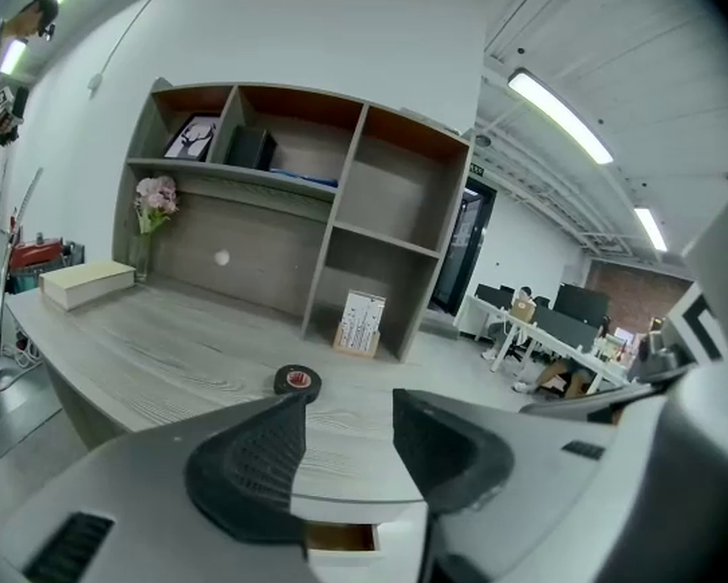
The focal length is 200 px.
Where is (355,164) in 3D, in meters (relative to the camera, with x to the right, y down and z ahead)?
(-0.017, -0.334, 0.479)

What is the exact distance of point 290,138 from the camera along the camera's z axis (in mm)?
448

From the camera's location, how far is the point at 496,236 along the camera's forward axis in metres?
3.11

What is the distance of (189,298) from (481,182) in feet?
12.80

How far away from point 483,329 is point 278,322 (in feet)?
12.05

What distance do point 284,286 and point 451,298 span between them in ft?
10.99

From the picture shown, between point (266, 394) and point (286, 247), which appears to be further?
point (286, 247)

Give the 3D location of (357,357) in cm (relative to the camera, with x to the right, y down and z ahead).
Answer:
(-1.4, 15.0, 44.7)

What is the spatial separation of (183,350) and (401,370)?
0.44 metres

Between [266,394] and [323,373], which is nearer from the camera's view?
[266,394]

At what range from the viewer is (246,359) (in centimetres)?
30.9

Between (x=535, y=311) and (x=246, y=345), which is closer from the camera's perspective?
(x=246, y=345)

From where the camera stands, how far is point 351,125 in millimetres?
431

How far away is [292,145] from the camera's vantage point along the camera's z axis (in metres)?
0.45

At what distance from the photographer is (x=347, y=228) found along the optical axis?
0.40 metres

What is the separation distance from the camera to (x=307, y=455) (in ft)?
0.62

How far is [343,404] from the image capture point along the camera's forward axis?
0.29 metres

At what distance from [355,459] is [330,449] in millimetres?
33

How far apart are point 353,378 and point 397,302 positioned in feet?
0.92

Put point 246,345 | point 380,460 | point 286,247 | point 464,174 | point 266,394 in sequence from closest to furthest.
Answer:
point 380,460 < point 266,394 < point 246,345 < point 464,174 < point 286,247

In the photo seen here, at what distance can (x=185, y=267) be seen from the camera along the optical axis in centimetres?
48.8

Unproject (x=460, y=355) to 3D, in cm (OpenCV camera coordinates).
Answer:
(130.6, 86.0, 254.5)

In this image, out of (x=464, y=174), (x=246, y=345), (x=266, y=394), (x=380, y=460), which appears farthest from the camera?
(x=464, y=174)
